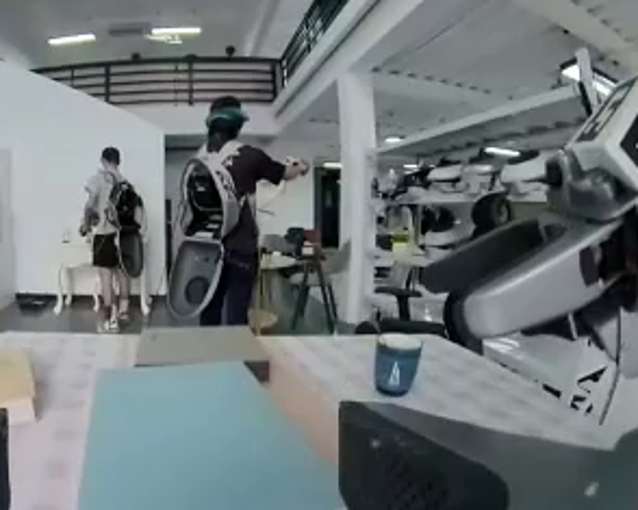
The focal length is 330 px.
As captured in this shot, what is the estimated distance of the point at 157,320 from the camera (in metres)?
2.795

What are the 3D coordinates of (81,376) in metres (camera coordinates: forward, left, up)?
(0.460, 0.407, -0.232)

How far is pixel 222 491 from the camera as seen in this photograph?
0.805 ft

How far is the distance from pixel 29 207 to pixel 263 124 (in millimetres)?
3780

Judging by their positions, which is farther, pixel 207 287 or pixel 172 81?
pixel 172 81

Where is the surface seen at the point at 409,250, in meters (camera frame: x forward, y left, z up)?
(2.667, -0.692, 0.032)

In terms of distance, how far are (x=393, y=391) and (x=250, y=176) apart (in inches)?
54.18

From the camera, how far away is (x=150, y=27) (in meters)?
6.075

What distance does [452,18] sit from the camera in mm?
2395

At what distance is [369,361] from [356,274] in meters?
2.415

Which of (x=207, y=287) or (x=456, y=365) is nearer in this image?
(x=456, y=365)

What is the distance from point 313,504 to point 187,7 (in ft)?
28.007

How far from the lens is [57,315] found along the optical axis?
96.83 inches

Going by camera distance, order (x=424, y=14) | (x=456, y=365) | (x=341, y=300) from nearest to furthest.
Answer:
(x=456, y=365) < (x=424, y=14) < (x=341, y=300)

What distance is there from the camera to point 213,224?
169.8cm

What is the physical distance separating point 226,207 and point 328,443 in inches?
51.79

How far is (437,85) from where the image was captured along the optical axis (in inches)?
152.81

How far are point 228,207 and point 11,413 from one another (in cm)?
136.6

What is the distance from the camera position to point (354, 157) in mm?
3000

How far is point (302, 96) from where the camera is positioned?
4.053 metres

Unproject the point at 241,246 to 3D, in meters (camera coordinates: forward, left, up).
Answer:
(1.688, 0.392, 0.045)

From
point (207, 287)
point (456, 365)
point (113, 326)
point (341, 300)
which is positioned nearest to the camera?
point (456, 365)

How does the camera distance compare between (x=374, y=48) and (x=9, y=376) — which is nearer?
(x=9, y=376)
